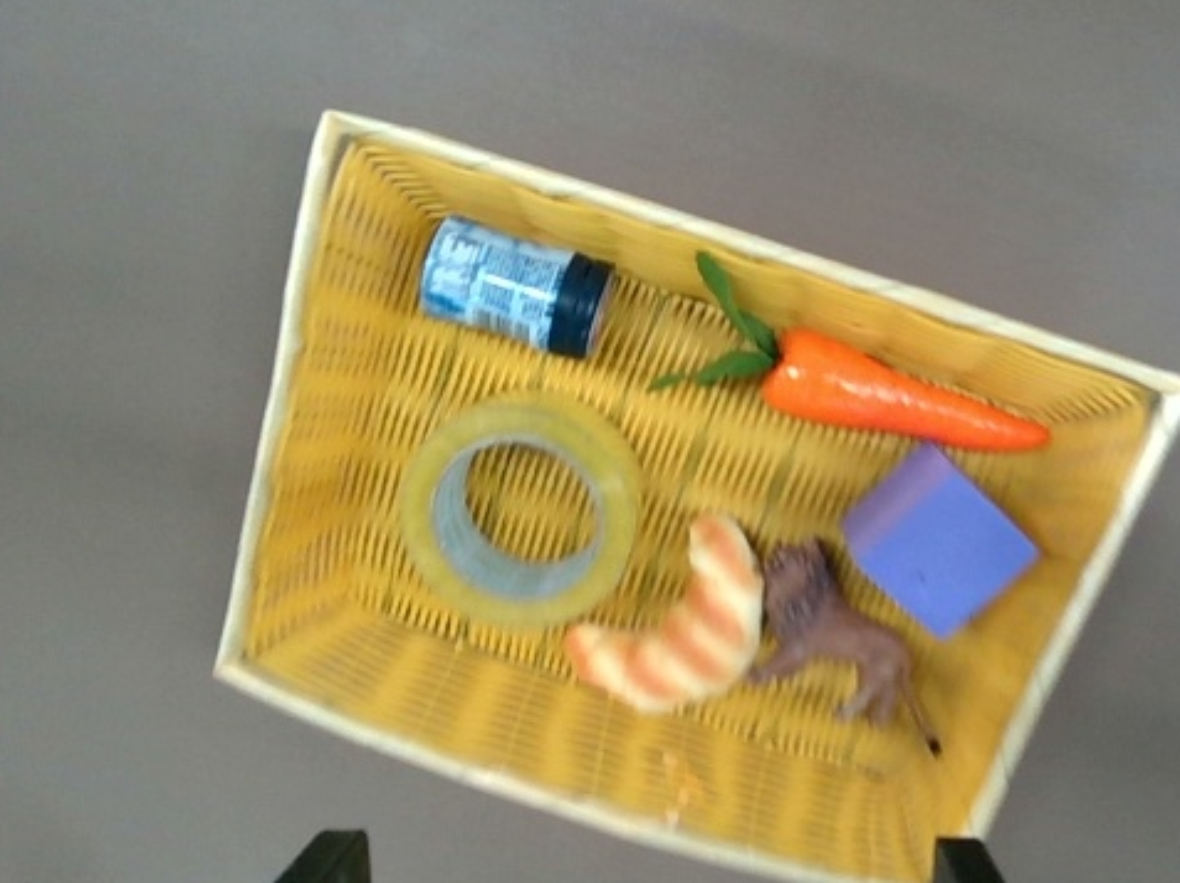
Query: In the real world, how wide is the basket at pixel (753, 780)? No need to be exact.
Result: 38 centimetres
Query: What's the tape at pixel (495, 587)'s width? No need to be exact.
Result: 11 centimetres
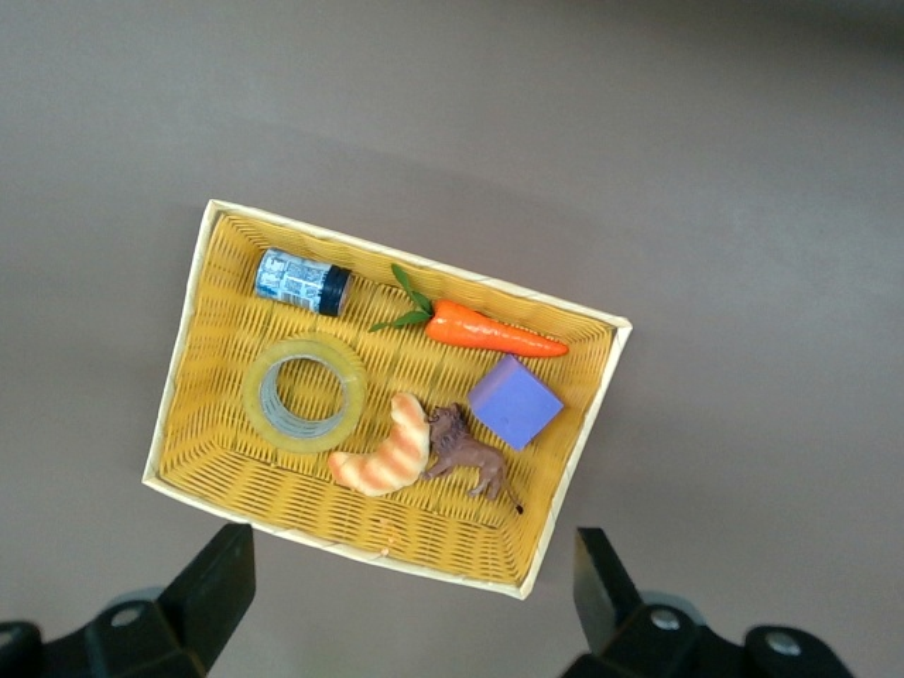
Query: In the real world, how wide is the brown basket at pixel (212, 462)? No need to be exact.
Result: 38 centimetres
